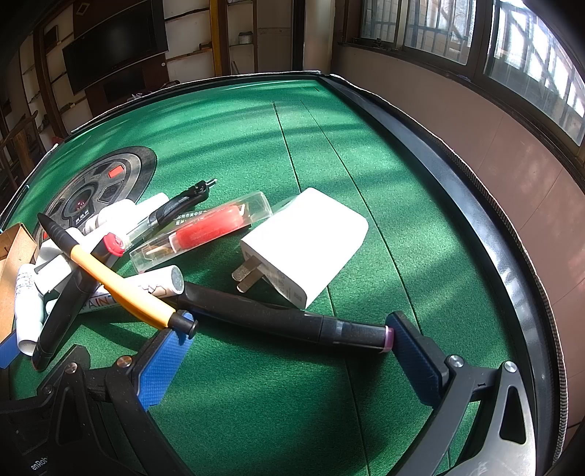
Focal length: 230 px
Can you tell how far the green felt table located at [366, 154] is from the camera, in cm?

It's roughly 21.8 cm from the lens.

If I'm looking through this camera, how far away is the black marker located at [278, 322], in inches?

4.0 in.

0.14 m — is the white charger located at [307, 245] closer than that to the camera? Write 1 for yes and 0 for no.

1

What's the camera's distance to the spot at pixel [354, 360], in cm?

Maybe 10.1 cm.

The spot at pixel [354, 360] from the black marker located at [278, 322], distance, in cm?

The distance is about 4.4 cm.

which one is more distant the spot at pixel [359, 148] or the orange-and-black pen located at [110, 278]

The spot at pixel [359, 148] is further away.

